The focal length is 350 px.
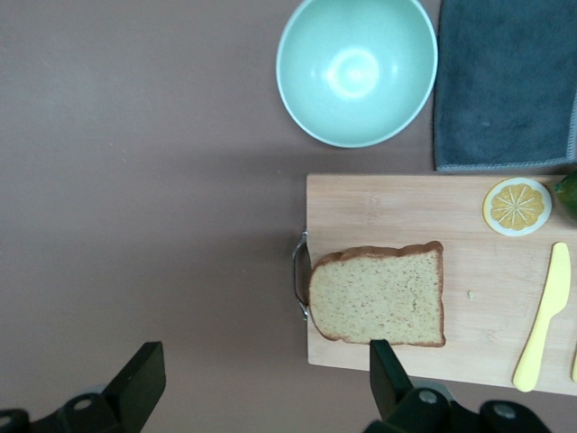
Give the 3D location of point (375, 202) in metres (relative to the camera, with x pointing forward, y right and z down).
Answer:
(0.363, 0.088, -0.016)

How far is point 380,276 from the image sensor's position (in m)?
0.367

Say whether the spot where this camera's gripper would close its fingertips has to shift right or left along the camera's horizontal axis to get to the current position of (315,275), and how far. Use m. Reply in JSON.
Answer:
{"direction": "right", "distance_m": 0.037}

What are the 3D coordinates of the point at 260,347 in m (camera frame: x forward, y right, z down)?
(0.454, -0.040, 0.169)

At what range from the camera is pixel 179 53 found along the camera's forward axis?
1.216 feet

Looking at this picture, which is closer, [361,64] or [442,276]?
[361,64]

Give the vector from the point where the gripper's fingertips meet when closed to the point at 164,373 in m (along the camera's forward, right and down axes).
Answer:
(-0.013, -0.044, 0.008)

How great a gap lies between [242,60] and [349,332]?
1.037 ft

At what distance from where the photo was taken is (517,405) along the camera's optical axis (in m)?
0.095

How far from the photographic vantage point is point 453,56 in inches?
12.46

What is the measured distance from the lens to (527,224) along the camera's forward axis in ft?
1.100

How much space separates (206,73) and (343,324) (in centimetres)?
31.2

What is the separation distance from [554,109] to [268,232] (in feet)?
0.997

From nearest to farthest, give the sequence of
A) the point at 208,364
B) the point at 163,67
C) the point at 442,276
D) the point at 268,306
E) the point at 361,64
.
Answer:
the point at 361,64, the point at 442,276, the point at 163,67, the point at 268,306, the point at 208,364

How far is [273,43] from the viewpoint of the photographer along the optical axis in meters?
0.350

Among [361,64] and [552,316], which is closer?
[361,64]

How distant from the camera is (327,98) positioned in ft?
1.113

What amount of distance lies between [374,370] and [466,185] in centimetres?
26.1

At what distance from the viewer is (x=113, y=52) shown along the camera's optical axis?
38.5 cm

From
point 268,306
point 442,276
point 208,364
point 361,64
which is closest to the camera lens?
point 361,64

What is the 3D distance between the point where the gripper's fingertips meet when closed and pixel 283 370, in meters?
0.323

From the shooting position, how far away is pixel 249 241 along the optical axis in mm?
416

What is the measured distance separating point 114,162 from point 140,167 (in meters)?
0.034

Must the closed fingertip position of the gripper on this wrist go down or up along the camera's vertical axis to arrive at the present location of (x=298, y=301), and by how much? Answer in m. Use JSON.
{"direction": "down", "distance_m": 0.042}

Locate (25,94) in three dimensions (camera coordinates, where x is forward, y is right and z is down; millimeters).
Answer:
(421, -323, -151)

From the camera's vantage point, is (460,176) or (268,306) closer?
(460,176)

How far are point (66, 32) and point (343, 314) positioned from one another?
0.443 m
